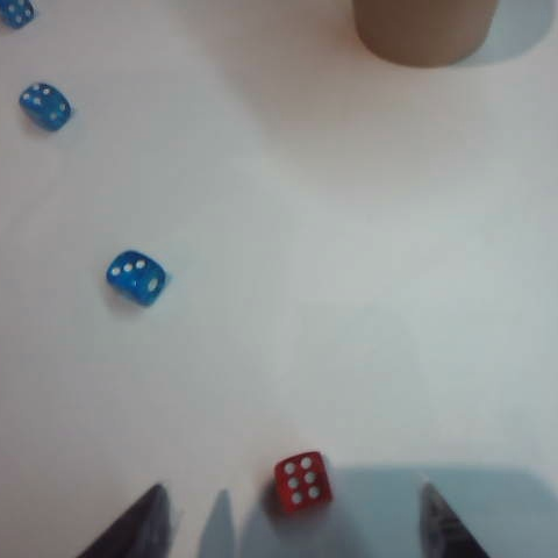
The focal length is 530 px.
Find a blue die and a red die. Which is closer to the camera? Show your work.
Blue die: at (135, 276), depth ~ 14.9 cm
Red die: at (301, 477), depth ~ 12.3 cm
Compare the depths: 12.3 < 14.9
Closer to the camera: red die
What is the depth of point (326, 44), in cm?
20.5
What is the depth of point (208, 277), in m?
0.160
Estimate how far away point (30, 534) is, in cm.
12.8
